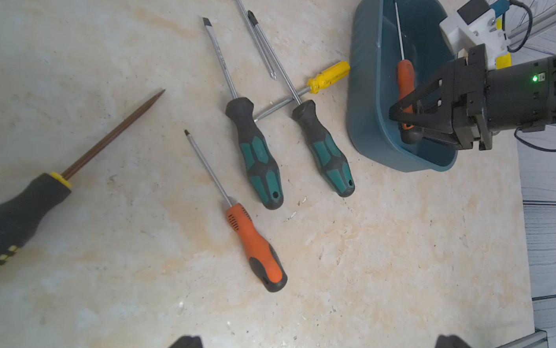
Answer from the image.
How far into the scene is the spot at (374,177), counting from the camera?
Its depth is about 347mm.

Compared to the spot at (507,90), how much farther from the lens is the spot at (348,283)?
Around 83mm deeper.

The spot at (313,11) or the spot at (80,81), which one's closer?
Looks like the spot at (80,81).

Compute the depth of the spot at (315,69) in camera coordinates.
About 330mm.

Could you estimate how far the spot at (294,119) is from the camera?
303mm.

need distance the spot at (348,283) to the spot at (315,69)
Straight line: 245mm.

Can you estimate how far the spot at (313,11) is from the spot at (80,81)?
They're about 262mm apart.

